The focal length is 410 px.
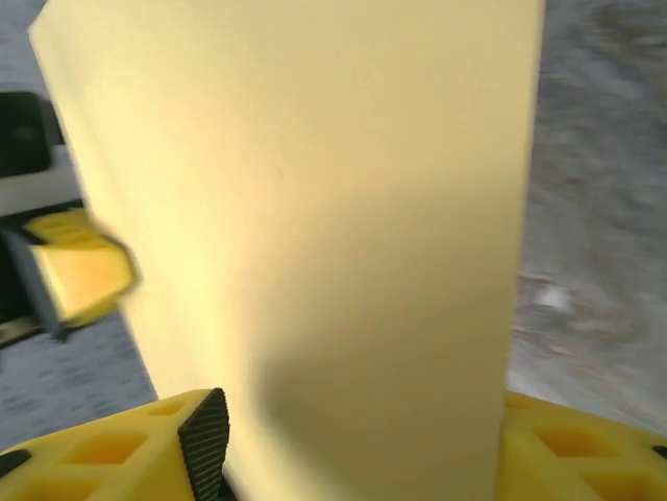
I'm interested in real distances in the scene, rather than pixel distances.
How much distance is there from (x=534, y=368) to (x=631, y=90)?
0.22m

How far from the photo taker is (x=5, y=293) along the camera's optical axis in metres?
0.20

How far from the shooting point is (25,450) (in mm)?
64

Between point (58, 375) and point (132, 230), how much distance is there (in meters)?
0.66

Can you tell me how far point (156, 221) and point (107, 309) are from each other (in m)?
0.08

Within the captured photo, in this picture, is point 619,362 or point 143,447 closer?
point 143,447

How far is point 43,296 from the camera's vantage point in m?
0.18

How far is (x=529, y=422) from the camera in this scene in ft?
0.23

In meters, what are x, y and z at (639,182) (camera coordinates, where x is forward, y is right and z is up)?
(0.280, 0.211, 0.048)

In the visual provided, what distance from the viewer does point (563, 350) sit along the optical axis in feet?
0.94

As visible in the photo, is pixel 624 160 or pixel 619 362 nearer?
pixel 619 362

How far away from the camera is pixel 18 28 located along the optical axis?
54.0cm

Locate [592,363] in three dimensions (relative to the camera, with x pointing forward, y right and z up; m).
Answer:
(0.271, 0.173, -0.076)

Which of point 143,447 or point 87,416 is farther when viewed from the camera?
point 87,416

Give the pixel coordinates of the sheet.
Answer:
(314, 209)

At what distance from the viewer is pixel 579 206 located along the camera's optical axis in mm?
305

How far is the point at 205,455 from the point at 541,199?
1.065ft

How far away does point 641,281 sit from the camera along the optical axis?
0.26 m
